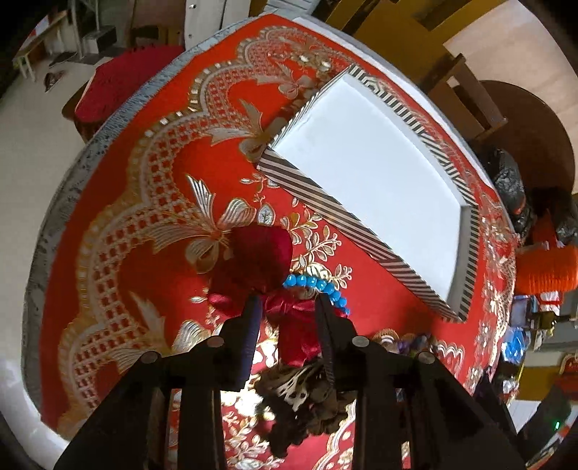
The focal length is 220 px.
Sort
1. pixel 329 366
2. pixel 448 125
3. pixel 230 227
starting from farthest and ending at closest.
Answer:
1. pixel 448 125
2. pixel 230 227
3. pixel 329 366

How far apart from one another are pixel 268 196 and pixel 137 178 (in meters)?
0.115

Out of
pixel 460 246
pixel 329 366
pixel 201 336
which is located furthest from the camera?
pixel 460 246

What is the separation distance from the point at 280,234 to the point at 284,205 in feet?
0.105

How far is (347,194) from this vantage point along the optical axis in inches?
8.54

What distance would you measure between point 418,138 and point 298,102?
0.199 meters

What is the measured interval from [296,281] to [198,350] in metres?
0.110

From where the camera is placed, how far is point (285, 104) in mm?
212

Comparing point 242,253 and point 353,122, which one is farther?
point 353,122

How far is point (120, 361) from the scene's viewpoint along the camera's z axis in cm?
11.6

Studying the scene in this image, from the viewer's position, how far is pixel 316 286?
181 millimetres

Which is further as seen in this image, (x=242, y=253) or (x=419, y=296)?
(x=419, y=296)

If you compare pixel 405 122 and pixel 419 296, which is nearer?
pixel 419 296

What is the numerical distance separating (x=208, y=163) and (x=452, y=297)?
358 millimetres

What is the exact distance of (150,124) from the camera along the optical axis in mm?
154

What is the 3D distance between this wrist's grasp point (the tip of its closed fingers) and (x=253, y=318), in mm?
37

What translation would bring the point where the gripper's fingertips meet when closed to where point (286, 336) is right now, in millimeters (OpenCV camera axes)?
(-2, 24, 2)

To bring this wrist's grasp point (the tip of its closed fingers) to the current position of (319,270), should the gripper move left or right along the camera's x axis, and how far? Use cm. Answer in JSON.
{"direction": "right", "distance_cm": 2.6}

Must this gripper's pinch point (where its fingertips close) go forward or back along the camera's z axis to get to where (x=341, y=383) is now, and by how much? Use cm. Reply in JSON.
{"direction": "back", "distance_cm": 6.5}

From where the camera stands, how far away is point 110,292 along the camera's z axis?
0.408 ft

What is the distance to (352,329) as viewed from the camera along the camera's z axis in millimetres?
87

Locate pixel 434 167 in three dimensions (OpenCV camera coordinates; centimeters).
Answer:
(24.4, -12.6, 30.0)

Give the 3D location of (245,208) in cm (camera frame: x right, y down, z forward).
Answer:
(-3.6, -2.8, 17.7)

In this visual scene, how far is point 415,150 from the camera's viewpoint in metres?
0.288

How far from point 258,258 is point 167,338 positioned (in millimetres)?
94

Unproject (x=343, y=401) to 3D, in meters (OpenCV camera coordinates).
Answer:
(0.048, 0.141, 0.158)

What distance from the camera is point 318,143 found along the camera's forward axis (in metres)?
0.215
